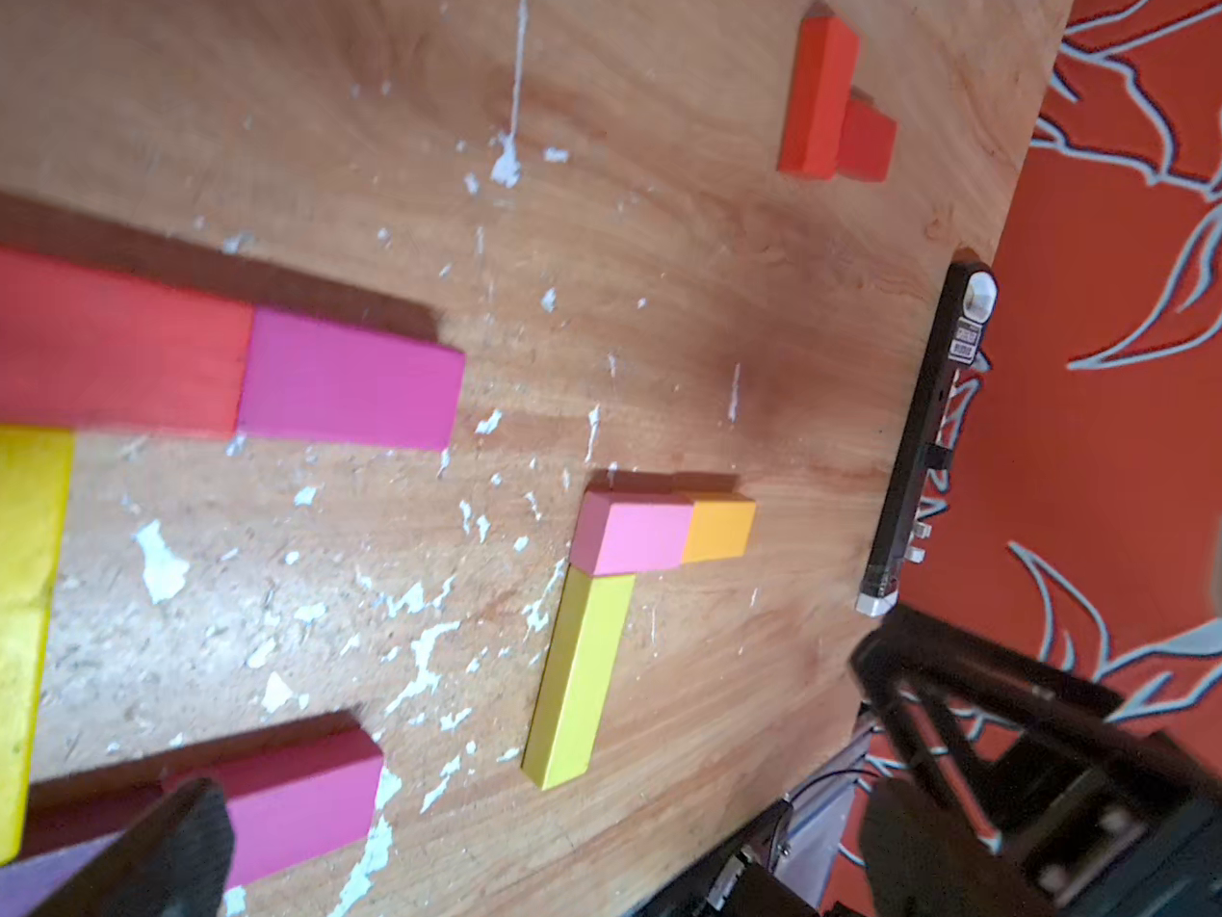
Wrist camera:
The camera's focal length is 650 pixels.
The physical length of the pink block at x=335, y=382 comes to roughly 0.057 m.
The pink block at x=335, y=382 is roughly 0.027 m across.
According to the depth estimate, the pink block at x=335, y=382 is 0.159 m from the camera.
